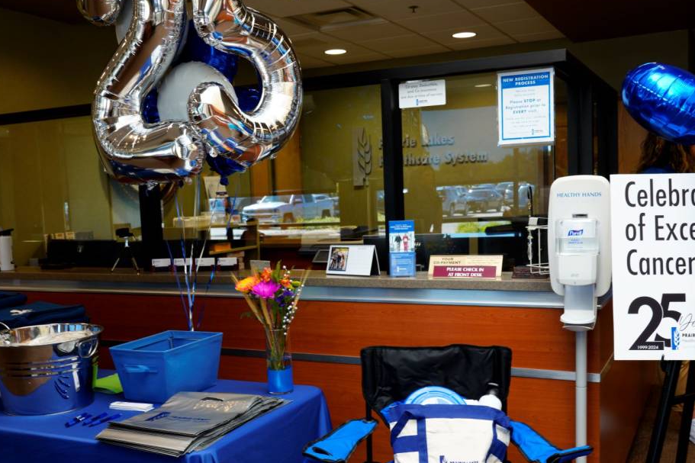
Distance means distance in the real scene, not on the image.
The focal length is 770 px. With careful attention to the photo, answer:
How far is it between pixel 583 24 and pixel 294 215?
3.15 meters

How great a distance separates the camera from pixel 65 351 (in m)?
2.29

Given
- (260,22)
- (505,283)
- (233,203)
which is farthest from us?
(233,203)

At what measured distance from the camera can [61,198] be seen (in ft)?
18.2

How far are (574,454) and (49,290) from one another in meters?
3.17

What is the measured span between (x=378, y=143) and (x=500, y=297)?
17.1 feet

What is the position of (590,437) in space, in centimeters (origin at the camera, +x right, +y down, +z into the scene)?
(90, 77, 282)

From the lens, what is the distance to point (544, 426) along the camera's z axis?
2.90 meters

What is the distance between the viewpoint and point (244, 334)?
3532 mm

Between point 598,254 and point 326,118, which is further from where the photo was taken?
point 326,118

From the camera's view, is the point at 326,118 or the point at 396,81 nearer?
the point at 396,81

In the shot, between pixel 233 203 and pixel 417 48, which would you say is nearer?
pixel 233 203

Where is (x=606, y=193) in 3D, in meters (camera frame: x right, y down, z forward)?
(0.87, -0.13, 2.60)

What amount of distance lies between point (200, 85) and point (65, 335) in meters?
0.92

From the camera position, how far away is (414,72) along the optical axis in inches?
132

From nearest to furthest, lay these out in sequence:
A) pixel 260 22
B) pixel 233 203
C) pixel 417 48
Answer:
pixel 260 22 < pixel 233 203 < pixel 417 48

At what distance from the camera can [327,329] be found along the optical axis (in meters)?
3.32

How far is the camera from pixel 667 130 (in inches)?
90.6

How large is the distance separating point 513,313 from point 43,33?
4.19 m

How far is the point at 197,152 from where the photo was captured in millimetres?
2300

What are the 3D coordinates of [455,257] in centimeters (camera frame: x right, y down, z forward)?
(45, 11, 319)

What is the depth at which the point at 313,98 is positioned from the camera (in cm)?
865

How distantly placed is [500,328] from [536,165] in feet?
15.7
